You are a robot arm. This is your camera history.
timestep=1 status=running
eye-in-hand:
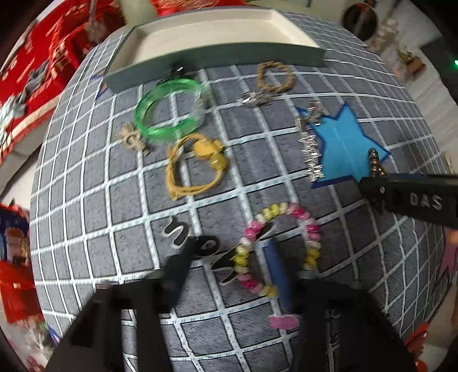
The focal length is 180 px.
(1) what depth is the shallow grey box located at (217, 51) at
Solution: 15.3 cm
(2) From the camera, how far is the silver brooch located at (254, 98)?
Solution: 16.0 cm
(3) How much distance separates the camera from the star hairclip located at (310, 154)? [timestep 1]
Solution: 14.6 cm
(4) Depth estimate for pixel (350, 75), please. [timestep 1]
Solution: 18.6 cm
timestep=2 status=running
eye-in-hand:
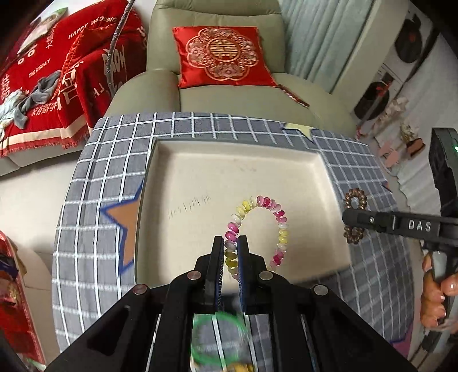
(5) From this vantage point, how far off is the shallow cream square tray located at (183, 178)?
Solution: 25.7 cm
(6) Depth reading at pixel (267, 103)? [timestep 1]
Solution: 16.0 cm
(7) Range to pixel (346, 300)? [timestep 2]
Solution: 20.6 cm
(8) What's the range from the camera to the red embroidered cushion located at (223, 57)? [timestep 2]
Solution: 56.0 cm
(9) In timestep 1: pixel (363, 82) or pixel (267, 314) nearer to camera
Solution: pixel (267, 314)
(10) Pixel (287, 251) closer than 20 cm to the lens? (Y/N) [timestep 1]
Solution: Y
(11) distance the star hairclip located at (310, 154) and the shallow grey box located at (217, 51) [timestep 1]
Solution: 15.6 cm
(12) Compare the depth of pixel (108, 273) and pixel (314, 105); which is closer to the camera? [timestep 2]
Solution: pixel (108, 273)
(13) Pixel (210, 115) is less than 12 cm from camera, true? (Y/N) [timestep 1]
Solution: N
